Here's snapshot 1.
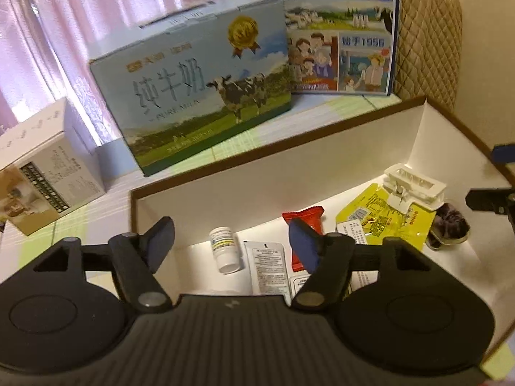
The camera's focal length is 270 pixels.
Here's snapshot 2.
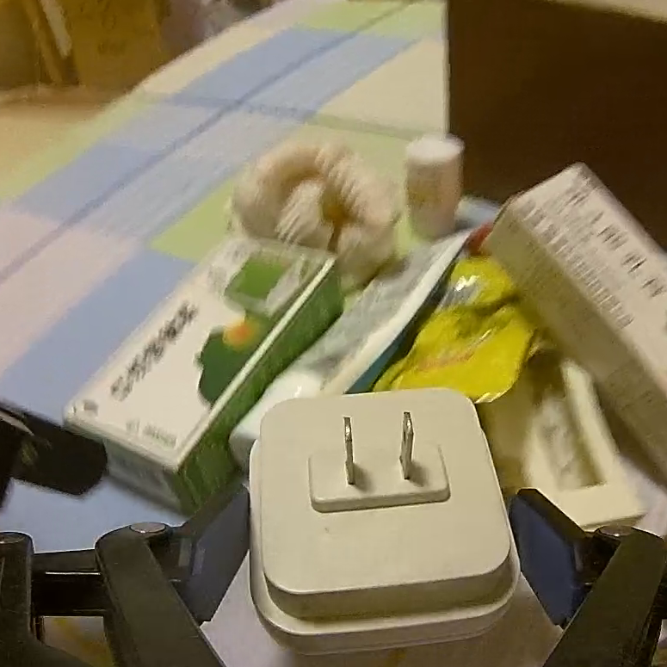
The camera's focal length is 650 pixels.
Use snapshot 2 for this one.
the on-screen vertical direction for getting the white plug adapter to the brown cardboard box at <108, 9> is up
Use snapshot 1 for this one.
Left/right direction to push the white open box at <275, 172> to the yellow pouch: right.
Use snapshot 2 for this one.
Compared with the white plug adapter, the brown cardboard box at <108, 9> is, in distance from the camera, farther.
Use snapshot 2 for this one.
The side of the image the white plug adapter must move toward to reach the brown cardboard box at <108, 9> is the left.
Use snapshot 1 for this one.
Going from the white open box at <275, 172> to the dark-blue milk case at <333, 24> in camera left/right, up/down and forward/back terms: 12.2 cm right, 23.3 cm up and 12.0 cm forward.
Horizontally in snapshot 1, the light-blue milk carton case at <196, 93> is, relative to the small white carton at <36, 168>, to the right.
